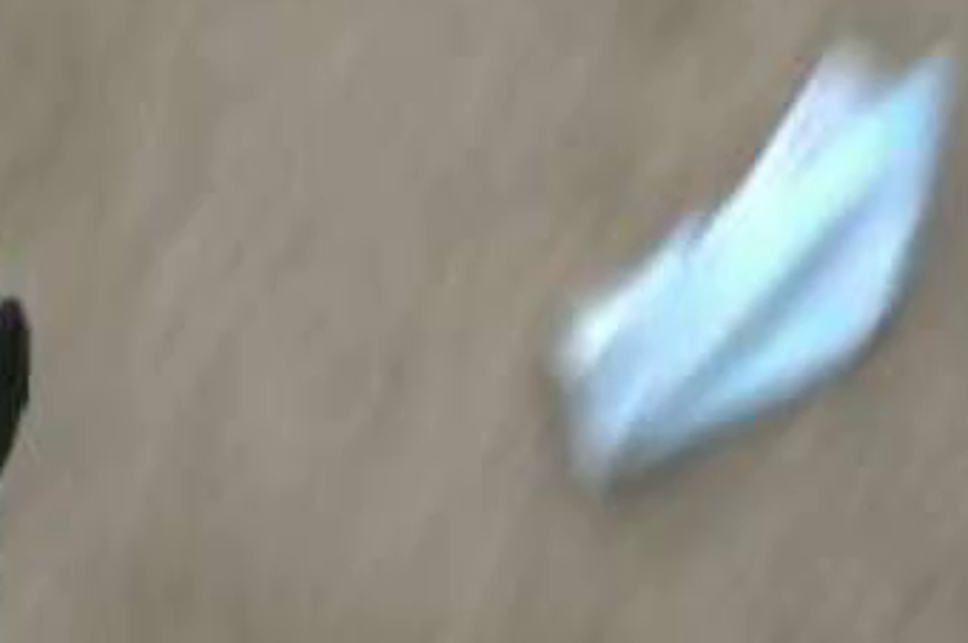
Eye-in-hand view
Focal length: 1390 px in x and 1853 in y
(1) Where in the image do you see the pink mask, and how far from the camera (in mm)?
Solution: Pink mask not visible
